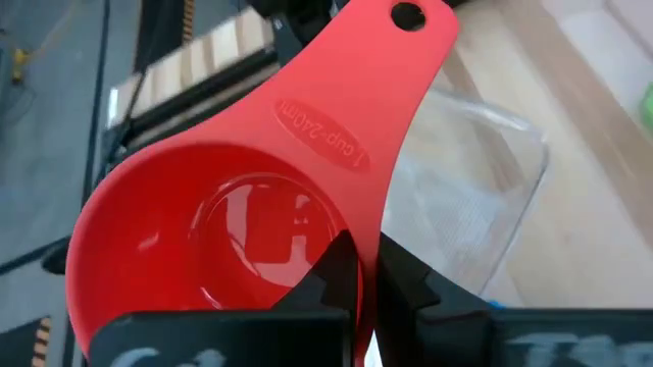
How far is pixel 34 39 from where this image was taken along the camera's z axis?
3130 millimetres

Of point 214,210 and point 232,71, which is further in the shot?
point 232,71

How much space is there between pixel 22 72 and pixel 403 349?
4.20 metres

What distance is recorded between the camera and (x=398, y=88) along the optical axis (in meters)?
0.10

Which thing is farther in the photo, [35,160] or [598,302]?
[35,160]

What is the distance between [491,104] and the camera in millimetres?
314

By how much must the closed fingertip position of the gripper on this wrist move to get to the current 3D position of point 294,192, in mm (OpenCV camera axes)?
(-24, -17, 22)

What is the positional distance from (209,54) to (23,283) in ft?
7.51

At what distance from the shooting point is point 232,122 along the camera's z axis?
3.57 inches

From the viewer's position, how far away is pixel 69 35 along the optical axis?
2860mm

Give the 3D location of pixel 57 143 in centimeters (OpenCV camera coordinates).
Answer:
(-195.6, -31.7, 235.0)

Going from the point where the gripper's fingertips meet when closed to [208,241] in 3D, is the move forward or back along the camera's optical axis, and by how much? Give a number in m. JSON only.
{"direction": "forward", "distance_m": 0.025}

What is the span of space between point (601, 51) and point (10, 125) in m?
3.81

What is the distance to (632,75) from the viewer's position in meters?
0.28

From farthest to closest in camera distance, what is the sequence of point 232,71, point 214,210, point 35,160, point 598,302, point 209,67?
1. point 35,160
2. point 209,67
3. point 232,71
4. point 598,302
5. point 214,210

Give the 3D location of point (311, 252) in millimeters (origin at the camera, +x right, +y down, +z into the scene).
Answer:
(-7, 26, 134)

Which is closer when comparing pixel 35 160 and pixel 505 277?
pixel 505 277

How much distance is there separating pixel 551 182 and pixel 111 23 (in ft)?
10.89

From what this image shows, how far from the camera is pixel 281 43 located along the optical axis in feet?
1.36

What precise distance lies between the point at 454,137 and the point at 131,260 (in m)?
0.29

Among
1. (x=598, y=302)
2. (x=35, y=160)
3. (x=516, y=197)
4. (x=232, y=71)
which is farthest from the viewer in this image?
(x=35, y=160)

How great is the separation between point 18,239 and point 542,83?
2.90 m

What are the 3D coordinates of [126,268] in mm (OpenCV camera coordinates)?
(-69, 28, 111)

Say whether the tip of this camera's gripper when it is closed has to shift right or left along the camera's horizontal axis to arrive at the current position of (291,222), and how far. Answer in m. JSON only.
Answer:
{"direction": "left", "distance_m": 0.026}

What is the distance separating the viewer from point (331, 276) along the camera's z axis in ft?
0.23

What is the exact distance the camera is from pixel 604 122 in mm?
272

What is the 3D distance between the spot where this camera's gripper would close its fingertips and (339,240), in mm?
17
